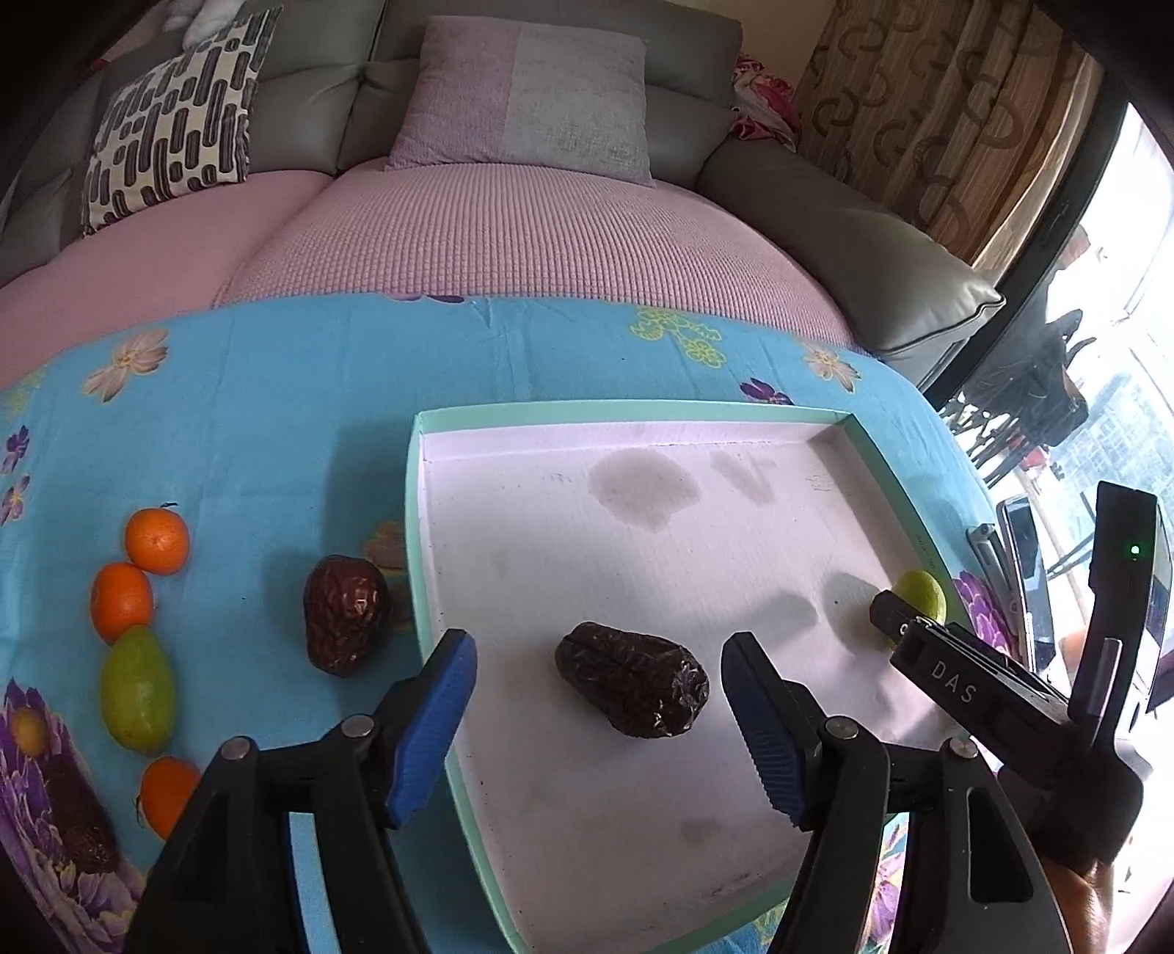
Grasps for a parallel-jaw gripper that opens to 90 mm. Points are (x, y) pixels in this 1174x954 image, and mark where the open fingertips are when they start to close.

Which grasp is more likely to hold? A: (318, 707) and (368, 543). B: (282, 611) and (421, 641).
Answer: A

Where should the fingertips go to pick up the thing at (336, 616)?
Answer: [[313, 693], [376, 554]]

